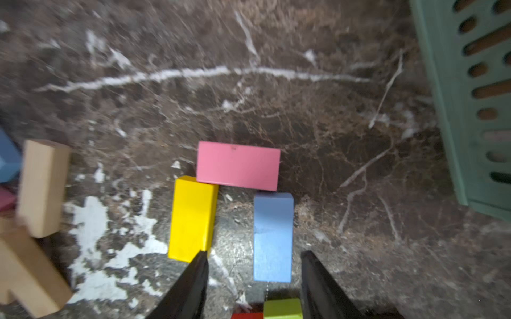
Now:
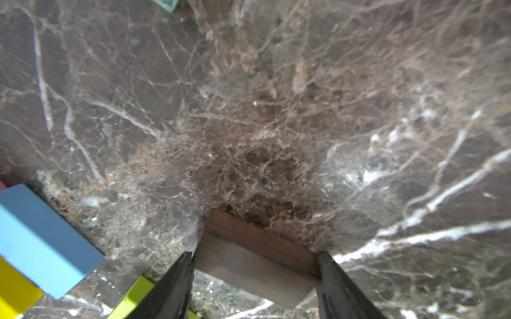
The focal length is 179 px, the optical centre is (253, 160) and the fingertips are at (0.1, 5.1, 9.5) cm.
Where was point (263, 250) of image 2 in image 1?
out of view
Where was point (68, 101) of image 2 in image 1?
[367, 185]
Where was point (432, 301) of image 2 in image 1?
out of view
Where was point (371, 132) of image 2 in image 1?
out of view
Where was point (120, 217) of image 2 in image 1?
[326, 256]
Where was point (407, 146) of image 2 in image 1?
out of view
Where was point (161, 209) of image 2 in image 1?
[357, 273]
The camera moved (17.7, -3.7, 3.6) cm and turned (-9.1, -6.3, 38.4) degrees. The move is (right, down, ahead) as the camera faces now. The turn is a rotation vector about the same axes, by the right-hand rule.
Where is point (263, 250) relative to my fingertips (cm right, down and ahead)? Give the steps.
In image 1: out of view, so can't triangulate
Depth ~ 8.8 cm
Right of the camera ~ 0.5 cm
Down from the camera ~ 4.2 cm
Offset = (right, down, depth) - fingertips = (0.5, 4.2, 8.8) - (0.1, 5.1, 9.5) = (0.4, -0.9, -0.7) cm
If I closed now, would that point be between the fingertips? maybe
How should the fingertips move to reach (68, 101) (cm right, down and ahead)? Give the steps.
In image 1: (367, 185)
Lens distortion: small
With the camera's turn undone = (367, 185) rotated by (9.1, 6.3, -38.4) degrees = (379, 68)
Shift in x = 379 - 68 = 311 px
Pixels from centre = 379 - 253 = 126 px
Depth = (focal length * move right - pixels from centre * move ahead) / shift = (179 * 17.7 - 126 * 3.6) / 311 = (3168.3 - 453.6) / 311 = 2714.7 / 311 = 8.7 cm
Right of the camera ~ -9.0 cm
Down from the camera ~ -2.7 cm
Offset = (right, down, depth) - fingertips = (-9.0, -2.7, 8.7) - (0.1, 5.1, 9.5) = (-9.1, -7.8, -0.8) cm
If I closed now, would that point be between the fingertips? no
